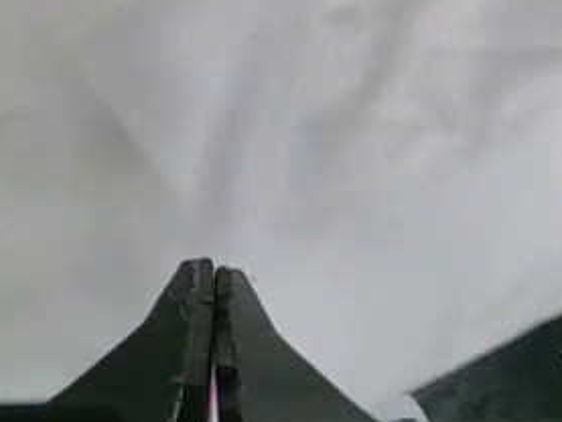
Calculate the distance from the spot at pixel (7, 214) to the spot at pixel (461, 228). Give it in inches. 5 inches.
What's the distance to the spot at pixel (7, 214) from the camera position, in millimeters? 196 millimeters.
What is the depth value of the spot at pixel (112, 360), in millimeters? 97 millimeters.
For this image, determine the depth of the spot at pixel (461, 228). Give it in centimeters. 21 centimeters.
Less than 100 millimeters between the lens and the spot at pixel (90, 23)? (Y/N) N.
